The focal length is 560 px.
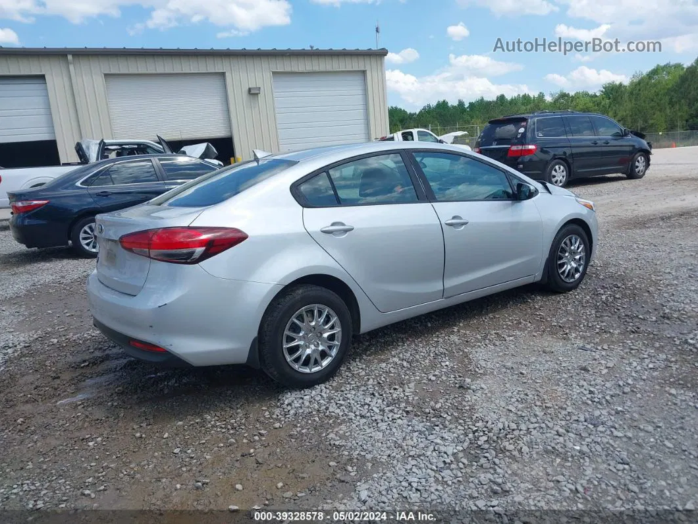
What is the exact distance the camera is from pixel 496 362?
407 cm

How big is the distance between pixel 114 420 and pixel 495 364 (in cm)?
260

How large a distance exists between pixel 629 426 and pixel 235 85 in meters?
18.2

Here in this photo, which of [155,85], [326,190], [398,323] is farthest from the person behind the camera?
[155,85]

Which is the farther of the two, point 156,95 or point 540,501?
point 156,95

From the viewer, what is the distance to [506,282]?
4.95 meters

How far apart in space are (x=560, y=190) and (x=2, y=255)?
900 cm

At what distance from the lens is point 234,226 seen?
3.47 metres

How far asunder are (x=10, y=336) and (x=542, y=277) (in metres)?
5.01

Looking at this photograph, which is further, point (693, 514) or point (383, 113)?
point (383, 113)

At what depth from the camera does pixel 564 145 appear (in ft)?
42.4

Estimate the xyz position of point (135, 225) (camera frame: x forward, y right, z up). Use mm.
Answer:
(3572, -1360, 231)

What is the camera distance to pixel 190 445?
3.23 m

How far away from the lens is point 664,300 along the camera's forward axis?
4.98 m

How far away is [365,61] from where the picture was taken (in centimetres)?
2077

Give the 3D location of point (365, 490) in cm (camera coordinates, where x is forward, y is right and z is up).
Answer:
(274, 8, -112)

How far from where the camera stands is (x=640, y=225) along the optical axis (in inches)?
338

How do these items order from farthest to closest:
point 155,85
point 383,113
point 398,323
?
point 383,113
point 155,85
point 398,323

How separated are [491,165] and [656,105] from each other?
57.2 m

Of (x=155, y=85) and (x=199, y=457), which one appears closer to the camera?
(x=199, y=457)

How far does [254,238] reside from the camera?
3504mm

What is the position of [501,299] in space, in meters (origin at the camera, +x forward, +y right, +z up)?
(5.45, 1.48, -0.36)

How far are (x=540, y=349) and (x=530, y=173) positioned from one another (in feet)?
30.1
